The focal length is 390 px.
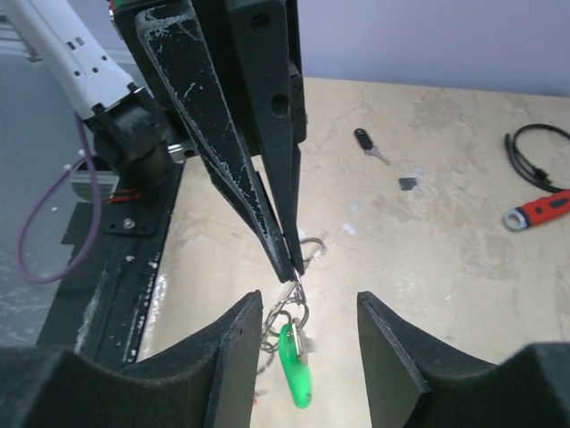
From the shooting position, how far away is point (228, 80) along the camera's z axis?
0.546 feet

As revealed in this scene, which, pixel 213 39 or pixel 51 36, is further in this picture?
pixel 51 36

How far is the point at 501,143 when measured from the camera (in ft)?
2.103

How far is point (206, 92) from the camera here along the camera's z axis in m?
0.157

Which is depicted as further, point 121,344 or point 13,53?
point 13,53

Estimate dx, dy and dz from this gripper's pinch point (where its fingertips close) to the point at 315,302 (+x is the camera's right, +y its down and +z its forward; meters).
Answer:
(0.030, 0.084, 0.339)

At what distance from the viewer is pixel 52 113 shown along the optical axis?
65.1 centimetres

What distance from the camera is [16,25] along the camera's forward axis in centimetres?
40.9

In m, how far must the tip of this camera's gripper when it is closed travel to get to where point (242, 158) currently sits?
0.063

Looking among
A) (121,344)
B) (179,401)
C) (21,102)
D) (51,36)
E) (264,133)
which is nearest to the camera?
(179,401)

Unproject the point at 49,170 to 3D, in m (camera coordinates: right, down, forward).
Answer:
(-0.342, -0.063, 0.589)

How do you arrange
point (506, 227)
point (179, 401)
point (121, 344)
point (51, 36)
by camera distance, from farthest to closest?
point (506, 227), point (121, 344), point (51, 36), point (179, 401)

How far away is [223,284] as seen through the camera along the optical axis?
50.0 centimetres

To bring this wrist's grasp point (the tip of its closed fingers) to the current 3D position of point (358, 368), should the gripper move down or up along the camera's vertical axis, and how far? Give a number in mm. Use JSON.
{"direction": "down", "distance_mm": 152}

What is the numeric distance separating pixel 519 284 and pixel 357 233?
0.230 m

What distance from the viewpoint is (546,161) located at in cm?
61.9

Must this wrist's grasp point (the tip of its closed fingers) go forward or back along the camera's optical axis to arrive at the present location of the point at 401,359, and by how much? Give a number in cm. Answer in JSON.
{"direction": "back", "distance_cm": 7.3}

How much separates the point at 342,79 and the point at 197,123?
623 mm

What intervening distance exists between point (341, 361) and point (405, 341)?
389 millimetres

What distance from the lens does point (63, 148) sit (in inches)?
24.10

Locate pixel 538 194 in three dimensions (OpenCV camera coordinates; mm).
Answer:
(402, -31, 580)

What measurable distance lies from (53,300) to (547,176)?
0.727 meters

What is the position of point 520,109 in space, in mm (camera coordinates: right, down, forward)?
(441, -196, 688)

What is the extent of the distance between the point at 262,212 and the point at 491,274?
1.476 ft

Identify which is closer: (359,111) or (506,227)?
(506,227)

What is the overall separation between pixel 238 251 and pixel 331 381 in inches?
8.03

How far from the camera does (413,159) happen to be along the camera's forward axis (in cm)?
61.8
